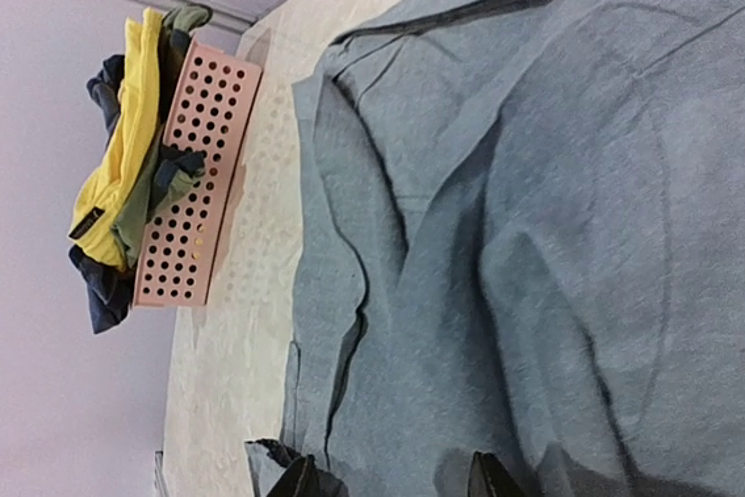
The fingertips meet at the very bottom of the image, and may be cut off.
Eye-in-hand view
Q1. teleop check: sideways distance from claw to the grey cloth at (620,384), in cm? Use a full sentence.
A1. Seen from the wrist camera, the grey cloth at (620,384) is offset from the fingertips by 5.7 cm to the right.

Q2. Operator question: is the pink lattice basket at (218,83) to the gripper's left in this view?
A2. Yes

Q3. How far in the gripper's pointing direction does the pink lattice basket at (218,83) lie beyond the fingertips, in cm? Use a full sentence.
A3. The axial distance from the jaws to the pink lattice basket at (218,83) is 38.1 cm.

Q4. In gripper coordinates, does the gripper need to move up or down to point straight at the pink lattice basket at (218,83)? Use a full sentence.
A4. To aim directly at the pink lattice basket at (218,83), the end effector must shift, in its own frame, up.

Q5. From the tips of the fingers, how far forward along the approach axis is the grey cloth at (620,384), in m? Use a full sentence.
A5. The forward offset of the grey cloth at (620,384) from the gripper's fingertips along the tool axis is 0.012 m.

